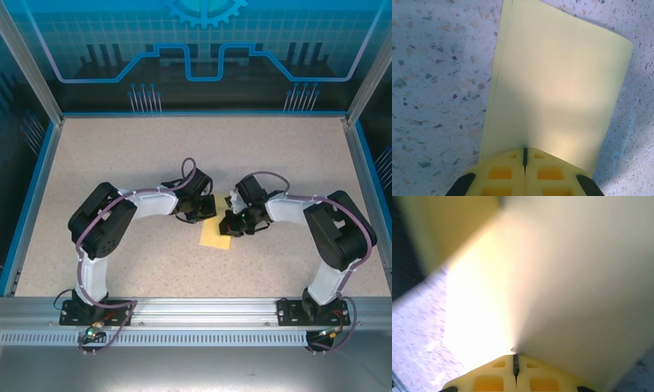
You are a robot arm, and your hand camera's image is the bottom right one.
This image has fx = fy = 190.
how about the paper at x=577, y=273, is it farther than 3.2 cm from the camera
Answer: Yes.
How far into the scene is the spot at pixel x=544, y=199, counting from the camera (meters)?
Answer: Somewhere near 0.061 m.
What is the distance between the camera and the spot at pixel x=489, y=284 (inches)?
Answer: Close to 3.5 in.
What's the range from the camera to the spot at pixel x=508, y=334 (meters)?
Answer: It's 0.093 m away.
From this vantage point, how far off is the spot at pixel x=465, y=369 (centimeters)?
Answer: Looks like 13.5 cm.
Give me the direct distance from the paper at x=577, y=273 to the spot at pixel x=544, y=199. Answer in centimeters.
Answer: Somewhere around 2.6 cm.
